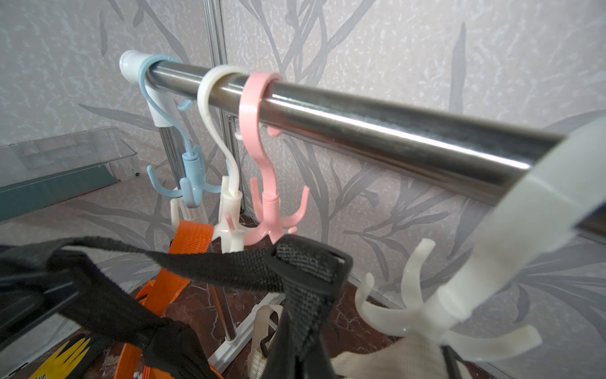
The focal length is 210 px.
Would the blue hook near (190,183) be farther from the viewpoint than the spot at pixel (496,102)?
Nope.
